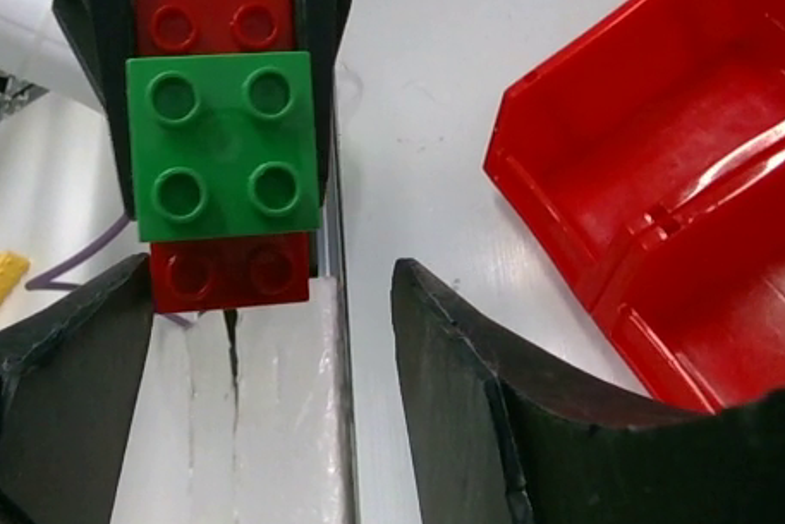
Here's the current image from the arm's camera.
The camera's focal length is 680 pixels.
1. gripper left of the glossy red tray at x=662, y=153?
Yep
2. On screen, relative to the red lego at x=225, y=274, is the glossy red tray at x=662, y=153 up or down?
Up
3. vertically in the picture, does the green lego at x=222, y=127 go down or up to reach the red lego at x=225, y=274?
Down
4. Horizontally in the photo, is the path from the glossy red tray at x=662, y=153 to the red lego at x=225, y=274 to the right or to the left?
Left
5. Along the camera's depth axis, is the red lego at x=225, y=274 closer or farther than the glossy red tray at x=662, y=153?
Closer
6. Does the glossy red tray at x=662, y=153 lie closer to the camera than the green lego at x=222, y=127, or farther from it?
Farther
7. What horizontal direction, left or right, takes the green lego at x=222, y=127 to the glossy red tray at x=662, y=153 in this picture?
Right
